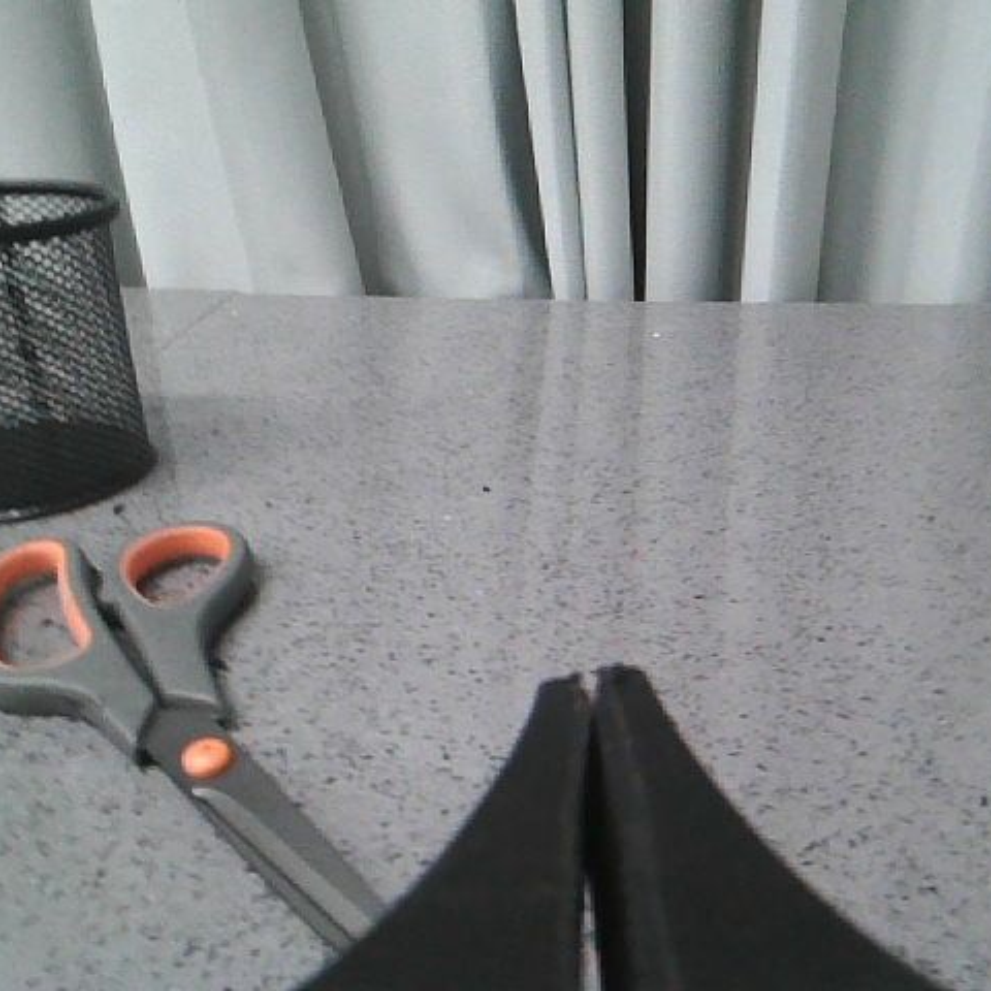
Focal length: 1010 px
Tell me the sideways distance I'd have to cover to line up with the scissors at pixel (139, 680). left: 111 millimeters
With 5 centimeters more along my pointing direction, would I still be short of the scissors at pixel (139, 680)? yes
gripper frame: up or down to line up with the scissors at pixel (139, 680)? down
